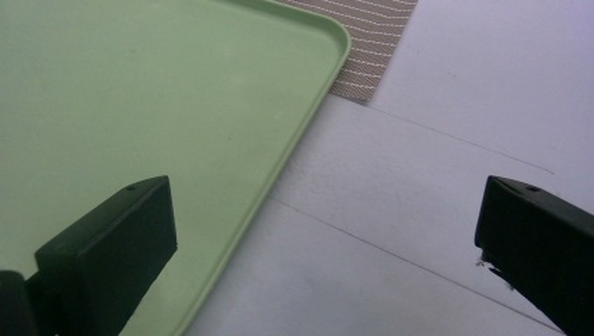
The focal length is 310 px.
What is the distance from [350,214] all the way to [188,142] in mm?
117

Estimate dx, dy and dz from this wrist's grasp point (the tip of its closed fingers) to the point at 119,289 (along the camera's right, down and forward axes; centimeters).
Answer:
(-4.7, 2.0, -4.7)

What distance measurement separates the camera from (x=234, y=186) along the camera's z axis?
0.618ft

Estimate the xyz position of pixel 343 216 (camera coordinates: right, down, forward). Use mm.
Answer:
(28, 29, 179)

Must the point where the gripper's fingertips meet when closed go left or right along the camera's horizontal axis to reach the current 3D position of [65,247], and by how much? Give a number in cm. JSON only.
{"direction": "left", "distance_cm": 5.2}

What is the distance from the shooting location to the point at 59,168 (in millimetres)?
201

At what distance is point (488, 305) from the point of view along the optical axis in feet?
0.504

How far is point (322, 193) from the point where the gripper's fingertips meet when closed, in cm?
7.5

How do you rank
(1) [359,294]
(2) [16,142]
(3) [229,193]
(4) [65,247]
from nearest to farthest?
(4) [65,247] < (1) [359,294] < (3) [229,193] < (2) [16,142]

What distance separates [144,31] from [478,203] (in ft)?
0.952

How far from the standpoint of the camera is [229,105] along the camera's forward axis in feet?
0.721

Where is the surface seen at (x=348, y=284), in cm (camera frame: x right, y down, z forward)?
(2.7, 6.2, 16.0)

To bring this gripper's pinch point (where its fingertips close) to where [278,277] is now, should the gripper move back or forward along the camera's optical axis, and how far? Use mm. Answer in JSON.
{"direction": "forward", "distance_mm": 51}

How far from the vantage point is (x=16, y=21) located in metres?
0.278

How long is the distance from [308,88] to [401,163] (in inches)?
3.33

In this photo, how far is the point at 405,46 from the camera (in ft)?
0.801

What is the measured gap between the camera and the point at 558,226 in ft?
0.222

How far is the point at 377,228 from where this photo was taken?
17.4 cm

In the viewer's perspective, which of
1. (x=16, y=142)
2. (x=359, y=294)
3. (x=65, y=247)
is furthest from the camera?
(x=16, y=142)

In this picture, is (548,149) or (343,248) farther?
(548,149)

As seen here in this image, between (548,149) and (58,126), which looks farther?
(58,126)

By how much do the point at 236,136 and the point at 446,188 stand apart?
138mm

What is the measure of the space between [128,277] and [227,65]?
201mm

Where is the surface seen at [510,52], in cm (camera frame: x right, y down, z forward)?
(16.9, -9.1, 23.8)

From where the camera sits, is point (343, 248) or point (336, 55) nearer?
point (343, 248)

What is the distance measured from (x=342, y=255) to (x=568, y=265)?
111 millimetres

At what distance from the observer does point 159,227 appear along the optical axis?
0.265ft
